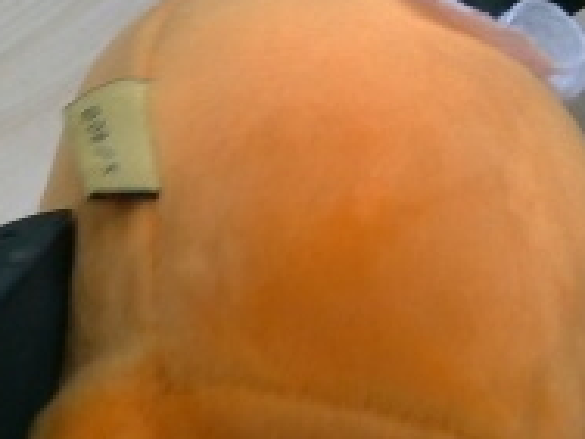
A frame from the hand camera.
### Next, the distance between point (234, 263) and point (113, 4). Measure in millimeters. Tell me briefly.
The direct distance between point (234, 263) and point (113, 4) works out to 215 mm.

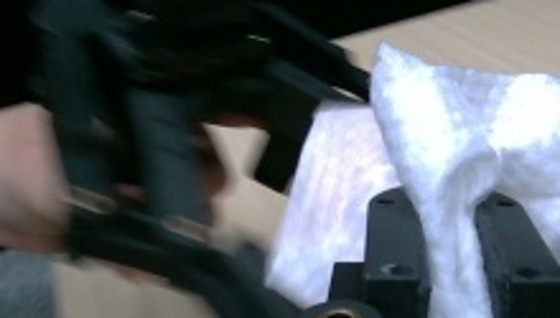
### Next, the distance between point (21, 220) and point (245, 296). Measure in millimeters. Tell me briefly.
The direct distance between point (21, 220) and point (245, 296) works out to 135 mm.

